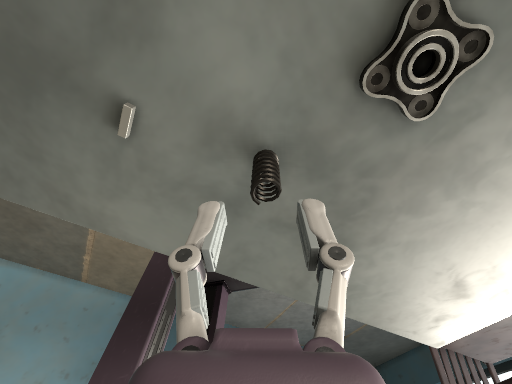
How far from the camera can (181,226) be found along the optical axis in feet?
0.727

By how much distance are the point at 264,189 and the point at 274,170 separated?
1.7 cm

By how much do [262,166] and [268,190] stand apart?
0.057ft

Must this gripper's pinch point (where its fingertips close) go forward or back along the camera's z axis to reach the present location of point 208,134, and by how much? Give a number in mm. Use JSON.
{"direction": "forward", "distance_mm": 51}

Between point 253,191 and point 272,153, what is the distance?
0.044 meters

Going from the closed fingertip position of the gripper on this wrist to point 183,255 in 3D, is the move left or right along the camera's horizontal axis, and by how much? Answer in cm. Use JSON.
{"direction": "left", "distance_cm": 3.1}

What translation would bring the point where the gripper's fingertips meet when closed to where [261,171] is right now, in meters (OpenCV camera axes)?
(0.001, -0.029, 0.027)

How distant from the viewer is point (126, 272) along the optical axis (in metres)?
1.508

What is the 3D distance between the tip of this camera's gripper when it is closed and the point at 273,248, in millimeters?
124

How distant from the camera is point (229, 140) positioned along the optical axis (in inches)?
6.78

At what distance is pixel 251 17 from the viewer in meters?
0.131

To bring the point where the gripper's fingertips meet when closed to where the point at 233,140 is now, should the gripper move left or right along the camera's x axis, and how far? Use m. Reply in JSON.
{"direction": "left", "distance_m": 0.019}

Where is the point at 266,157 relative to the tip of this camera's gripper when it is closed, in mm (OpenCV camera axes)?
(5, -40, 41)

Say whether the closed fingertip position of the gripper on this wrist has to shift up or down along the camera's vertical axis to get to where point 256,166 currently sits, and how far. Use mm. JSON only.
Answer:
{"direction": "up", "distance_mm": 33}

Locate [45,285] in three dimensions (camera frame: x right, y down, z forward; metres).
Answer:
(-1.324, 0.588, 1.470)

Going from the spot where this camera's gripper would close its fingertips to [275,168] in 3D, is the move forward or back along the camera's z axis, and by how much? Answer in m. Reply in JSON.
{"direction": "forward", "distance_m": 0.033}

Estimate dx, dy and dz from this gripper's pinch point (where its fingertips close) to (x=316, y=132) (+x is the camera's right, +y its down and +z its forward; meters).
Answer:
(0.041, -0.058, 0.048)

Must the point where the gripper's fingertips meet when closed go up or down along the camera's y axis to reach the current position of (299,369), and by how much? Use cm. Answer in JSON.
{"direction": "down", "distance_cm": 2.2}

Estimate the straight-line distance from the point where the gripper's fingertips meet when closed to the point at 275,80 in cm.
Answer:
9.2

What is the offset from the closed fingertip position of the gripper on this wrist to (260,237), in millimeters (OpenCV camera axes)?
(2, 28, 108)
